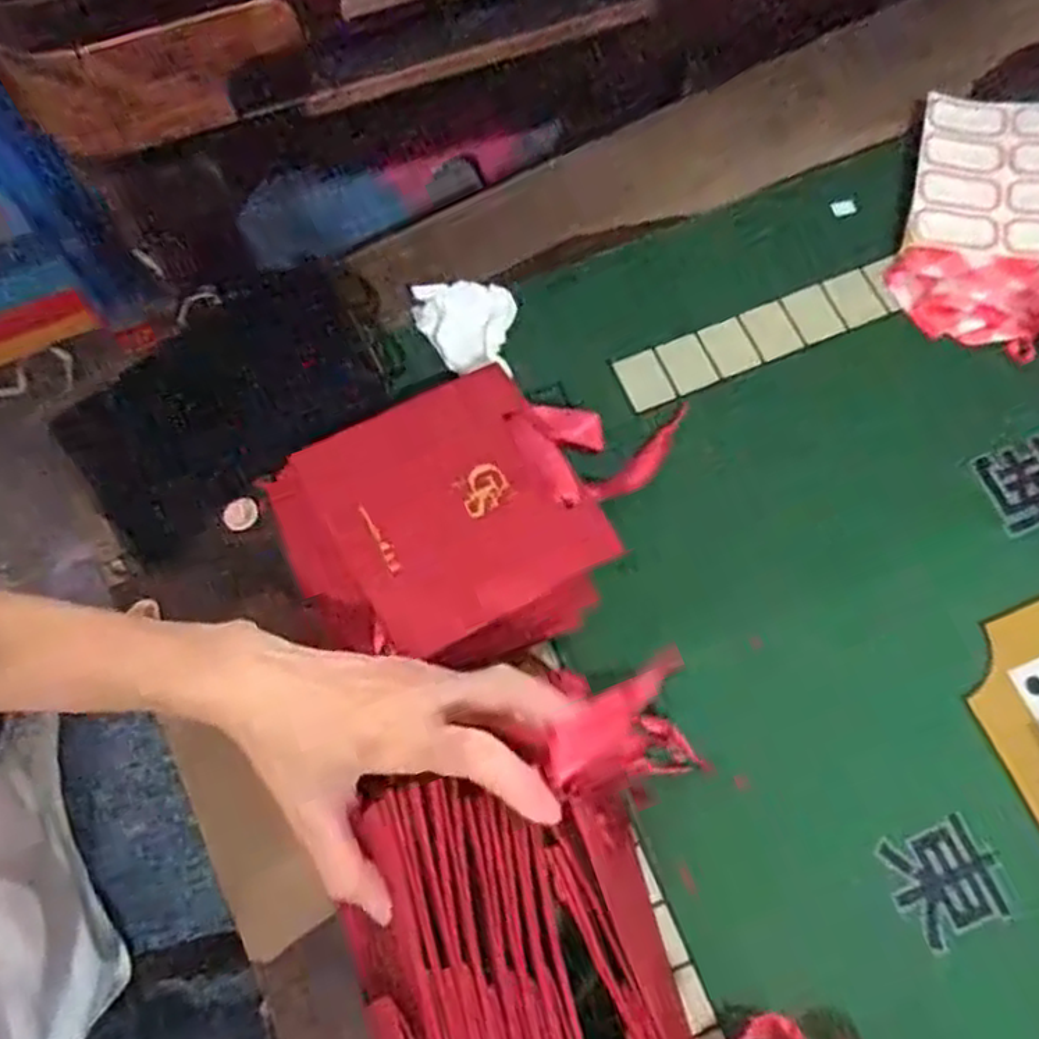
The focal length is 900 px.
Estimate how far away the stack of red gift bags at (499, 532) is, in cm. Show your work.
Opposite edges: (268, 484), (651, 481)
Actual size: about 22.6 cm
Size in the image = sqrt((651 - 268)^2 + (484 - 481)^2) = 383 px
Depth = focal length * actual size / size in the image = 900 * 22.6 / 383 = 53.1 cm
